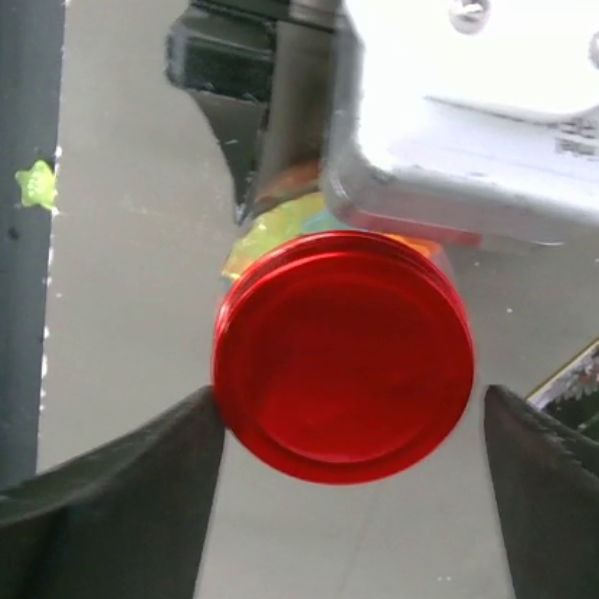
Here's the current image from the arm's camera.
> Are my finger tips less than 1 cm off from the red lid at 344,363?
No
